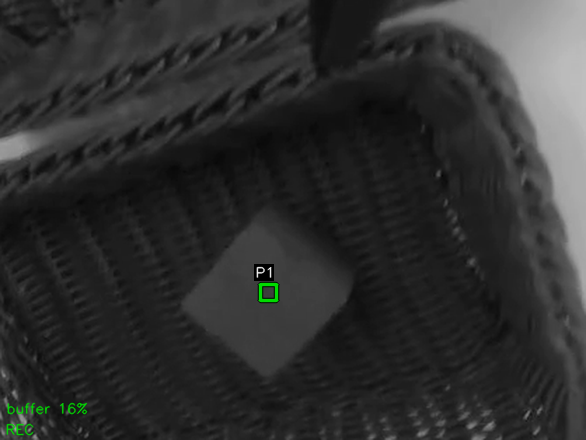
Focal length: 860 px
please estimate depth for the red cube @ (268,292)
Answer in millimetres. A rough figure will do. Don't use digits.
three hundred thirty-nine millimetres

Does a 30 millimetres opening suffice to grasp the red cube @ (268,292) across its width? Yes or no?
no

